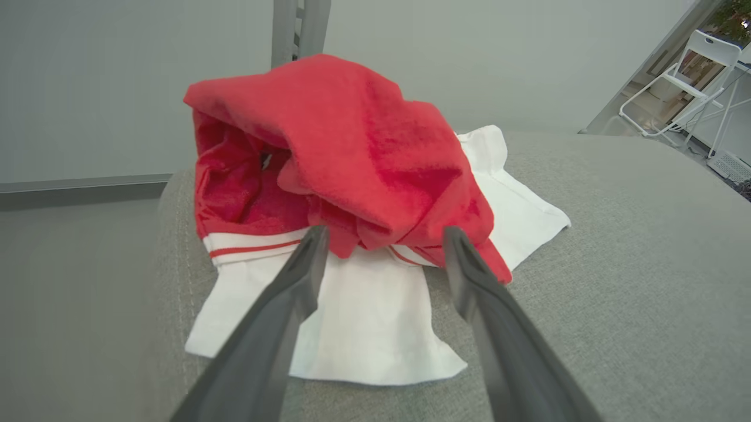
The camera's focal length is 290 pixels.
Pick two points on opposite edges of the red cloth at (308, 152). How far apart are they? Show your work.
True size: about 16.7 cm
Edges: (196, 136), (473, 177)
Size in pixels = sqrt((473 - 196)^2 + (177 - 136)^2) = 280 px
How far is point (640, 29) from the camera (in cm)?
68.3
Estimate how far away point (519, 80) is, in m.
0.679
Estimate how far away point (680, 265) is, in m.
0.273
